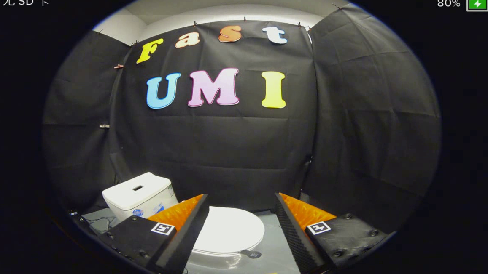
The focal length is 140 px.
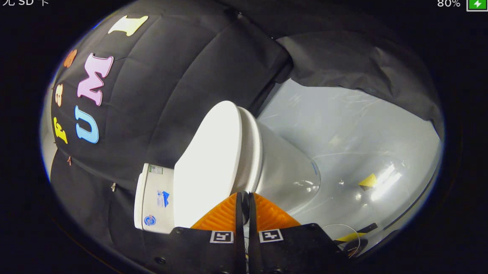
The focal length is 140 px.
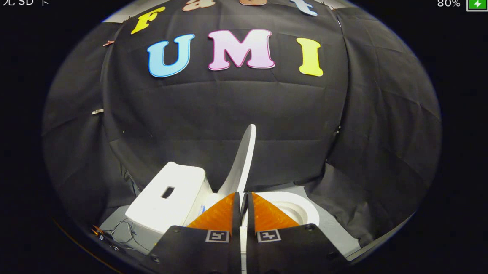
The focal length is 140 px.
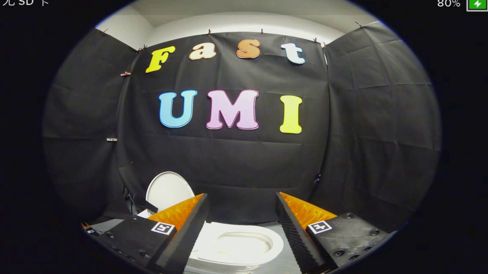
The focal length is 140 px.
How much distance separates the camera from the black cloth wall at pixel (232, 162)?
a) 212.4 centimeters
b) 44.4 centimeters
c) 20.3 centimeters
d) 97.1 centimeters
d
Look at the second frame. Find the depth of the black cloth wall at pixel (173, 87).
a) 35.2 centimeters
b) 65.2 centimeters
b
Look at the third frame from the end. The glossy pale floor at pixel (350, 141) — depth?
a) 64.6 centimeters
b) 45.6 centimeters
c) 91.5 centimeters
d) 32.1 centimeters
b
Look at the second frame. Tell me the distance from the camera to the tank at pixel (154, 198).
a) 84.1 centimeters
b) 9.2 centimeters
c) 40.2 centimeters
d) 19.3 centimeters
c
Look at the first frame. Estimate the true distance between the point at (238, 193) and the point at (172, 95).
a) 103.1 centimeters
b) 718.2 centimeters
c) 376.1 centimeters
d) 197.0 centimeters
a
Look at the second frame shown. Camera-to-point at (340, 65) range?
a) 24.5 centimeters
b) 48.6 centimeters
b
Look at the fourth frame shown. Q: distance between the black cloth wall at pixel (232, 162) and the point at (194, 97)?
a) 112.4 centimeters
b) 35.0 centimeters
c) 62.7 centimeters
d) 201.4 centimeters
c
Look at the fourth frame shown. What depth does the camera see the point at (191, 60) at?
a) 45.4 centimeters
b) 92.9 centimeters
b
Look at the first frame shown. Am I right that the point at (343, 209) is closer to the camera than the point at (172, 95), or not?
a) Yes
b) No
a
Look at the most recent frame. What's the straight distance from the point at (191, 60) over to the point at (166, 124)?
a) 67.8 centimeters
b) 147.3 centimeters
a
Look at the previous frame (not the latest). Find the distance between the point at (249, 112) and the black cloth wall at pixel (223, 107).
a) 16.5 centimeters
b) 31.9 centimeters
a
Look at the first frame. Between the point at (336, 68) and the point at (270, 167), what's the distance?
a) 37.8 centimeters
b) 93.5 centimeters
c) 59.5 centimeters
b
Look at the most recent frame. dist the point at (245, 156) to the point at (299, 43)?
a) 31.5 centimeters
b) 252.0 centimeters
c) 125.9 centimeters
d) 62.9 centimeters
c
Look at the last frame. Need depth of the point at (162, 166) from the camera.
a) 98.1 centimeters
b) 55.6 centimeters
a
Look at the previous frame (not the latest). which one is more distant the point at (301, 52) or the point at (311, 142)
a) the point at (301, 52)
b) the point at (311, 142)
b
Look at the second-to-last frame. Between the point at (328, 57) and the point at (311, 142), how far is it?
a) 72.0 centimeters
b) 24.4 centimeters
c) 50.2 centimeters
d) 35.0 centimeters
a
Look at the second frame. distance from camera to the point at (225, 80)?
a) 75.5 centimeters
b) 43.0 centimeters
a
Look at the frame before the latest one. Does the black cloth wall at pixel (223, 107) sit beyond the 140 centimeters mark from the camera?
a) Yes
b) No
b
